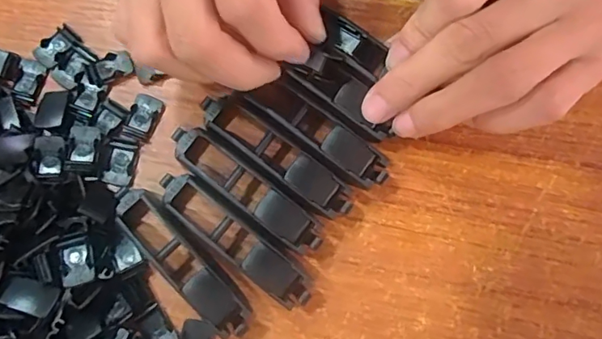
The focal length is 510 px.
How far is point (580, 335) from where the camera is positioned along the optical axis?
0.201m

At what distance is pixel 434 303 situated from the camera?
0.206 m

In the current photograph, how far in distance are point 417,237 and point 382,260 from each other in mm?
17

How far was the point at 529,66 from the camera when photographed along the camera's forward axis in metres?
0.169

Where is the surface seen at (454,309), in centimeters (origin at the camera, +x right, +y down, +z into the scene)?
(6.1, 5.6, 20.5)

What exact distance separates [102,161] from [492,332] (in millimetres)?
175

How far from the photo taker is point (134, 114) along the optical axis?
222 mm

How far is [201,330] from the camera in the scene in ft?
0.678

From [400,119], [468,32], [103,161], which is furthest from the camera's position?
[103,161]

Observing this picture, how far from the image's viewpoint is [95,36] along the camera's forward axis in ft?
0.766

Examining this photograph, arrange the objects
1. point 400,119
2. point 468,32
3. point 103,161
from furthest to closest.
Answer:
point 103,161 > point 400,119 > point 468,32

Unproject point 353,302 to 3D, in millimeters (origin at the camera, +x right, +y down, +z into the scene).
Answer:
(21, 54, 208)

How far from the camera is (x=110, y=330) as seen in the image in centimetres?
19.8

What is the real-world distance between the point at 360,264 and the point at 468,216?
0.160 ft

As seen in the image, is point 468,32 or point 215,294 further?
point 215,294

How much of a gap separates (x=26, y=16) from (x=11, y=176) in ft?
0.263

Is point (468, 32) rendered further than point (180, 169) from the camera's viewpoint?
No

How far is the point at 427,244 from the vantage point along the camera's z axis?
0.690ft

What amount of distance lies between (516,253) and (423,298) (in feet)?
0.137

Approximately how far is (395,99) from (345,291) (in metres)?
0.080

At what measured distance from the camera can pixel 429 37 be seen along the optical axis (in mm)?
188

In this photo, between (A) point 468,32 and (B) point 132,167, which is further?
(B) point 132,167

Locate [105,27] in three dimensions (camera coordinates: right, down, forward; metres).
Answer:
(-0.091, -0.066, 0.235)
